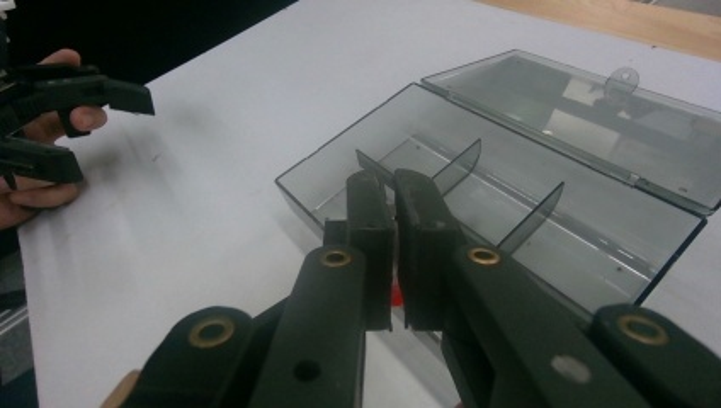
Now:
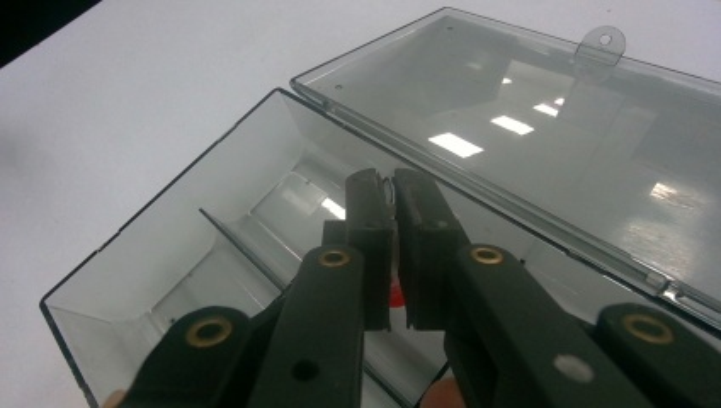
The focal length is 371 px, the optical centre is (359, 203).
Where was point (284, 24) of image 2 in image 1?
[396, 51]
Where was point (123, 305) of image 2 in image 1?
[305, 200]
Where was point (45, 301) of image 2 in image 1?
[278, 180]
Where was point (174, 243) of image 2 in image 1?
[339, 168]
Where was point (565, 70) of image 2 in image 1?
[597, 93]
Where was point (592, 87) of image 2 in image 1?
[615, 104]
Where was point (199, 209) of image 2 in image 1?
[357, 150]
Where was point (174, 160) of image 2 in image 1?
[320, 130]
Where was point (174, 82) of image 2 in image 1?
[315, 82]
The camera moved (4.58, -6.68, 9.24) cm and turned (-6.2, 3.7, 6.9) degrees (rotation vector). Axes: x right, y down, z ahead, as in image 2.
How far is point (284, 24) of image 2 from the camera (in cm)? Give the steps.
In image 1: (396, 51)
Lens distortion: small
Corrected for the turn = (396, 51) rotated by (6.2, -3.7, -6.9) degrees = (351, 0)
Disparity in x = 351 - 284 = 67 px
Pixels from centre = 351 - 359 = -8 px
Depth = (focal length × move right - pixels from centre × move ahead) / disparity = (371 × 4.58 - (-8) × 9.24) / 67 = (1699.18 - (-73.92)) / 67 = 1773.1 / 67 = 26.5 cm
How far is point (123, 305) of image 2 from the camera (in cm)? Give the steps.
In image 1: (305, 200)
Lens distortion: small
Corrected for the turn = (305, 200) rotated by (6.2, -3.7, -6.9) degrees = (278, 168)
Disparity in x = 278 - 123 = 155 px
Pixels from centre = 278 - 359 = -81 px
Depth = (focal length × move right - pixels from centre × move ahead) / disparity = (371 × 4.58 - (-81) × 9.24) / 155 = (1699.18 - (-748.44)) / 155 = 2447.62 / 155 = 15.8 cm
